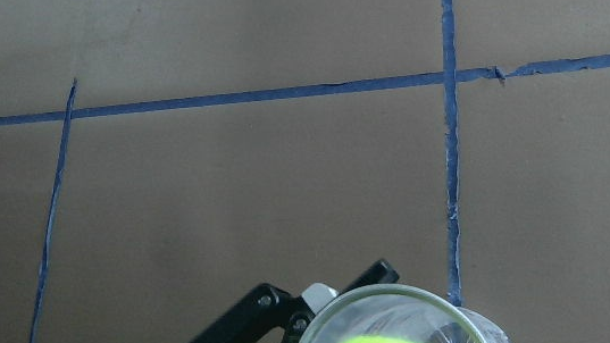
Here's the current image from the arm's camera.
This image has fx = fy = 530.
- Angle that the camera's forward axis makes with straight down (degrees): 25°
